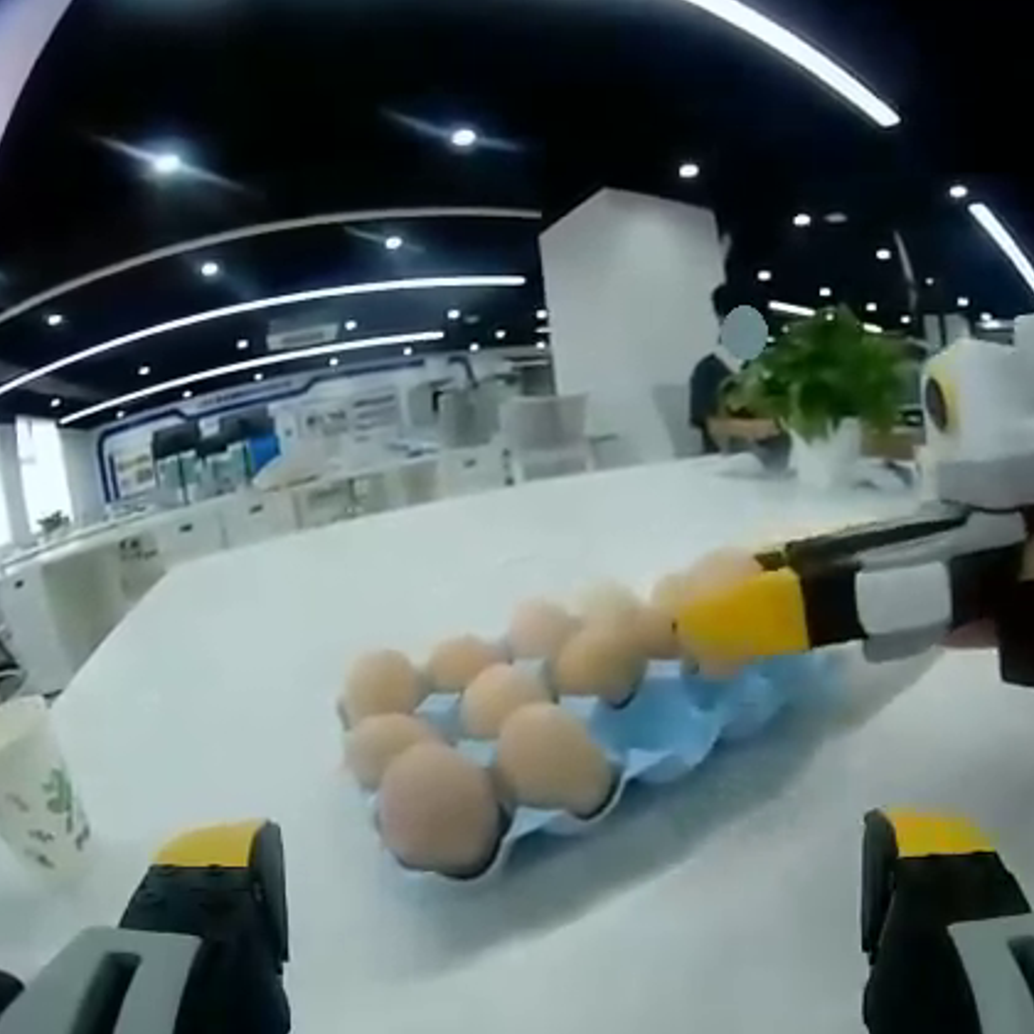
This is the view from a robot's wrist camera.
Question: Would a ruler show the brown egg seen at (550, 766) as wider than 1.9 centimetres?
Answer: yes

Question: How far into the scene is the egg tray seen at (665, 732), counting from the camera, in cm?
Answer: Roughly 21.9 centimetres from the viewpoint.

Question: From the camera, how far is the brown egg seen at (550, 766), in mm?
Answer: About 170 millimetres from the camera.

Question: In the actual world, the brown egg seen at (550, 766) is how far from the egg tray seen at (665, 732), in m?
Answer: Looks like 0.069 metres.

